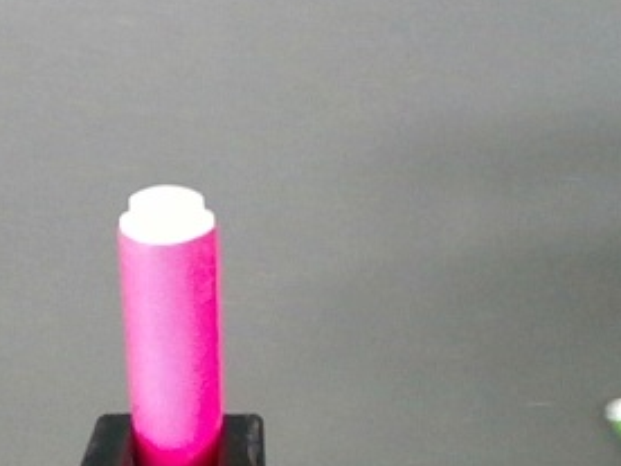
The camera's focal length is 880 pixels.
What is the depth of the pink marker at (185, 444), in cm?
14.5
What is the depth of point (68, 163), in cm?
46.2
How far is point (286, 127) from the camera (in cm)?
44.4
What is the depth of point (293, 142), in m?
0.445
